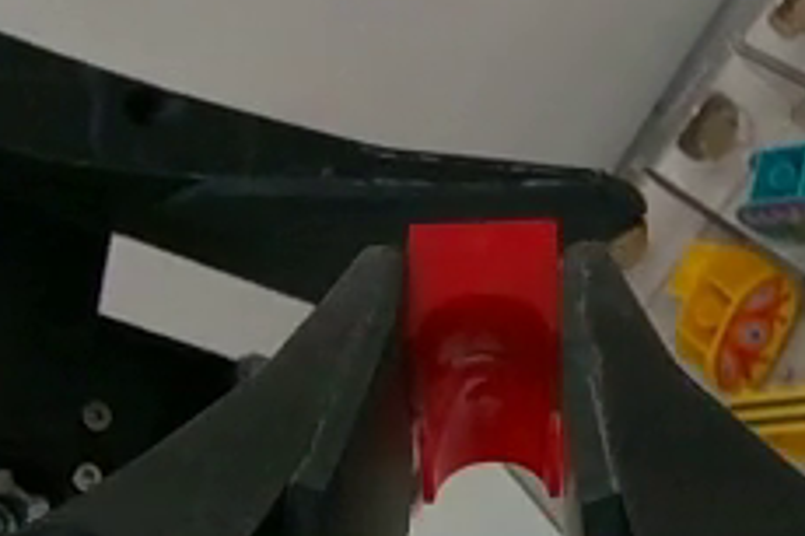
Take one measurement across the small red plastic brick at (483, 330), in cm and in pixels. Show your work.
Actual size: about 2.5 cm
Edge pixels: (483, 222), (483, 464)
Size in pixels = 464 - 222 = 242 px
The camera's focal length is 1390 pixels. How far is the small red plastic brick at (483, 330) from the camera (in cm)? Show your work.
Distance from the camera = focal length * actual size / size in pixels = 1390 * 2.5 / 242 = 14.4 cm
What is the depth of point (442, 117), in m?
0.823
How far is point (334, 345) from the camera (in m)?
0.111
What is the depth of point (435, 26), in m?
0.805
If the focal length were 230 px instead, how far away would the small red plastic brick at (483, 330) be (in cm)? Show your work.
Distance from the camera = focal length * actual size / size in pixels = 230 * 2.5 / 242 = 2.4 cm
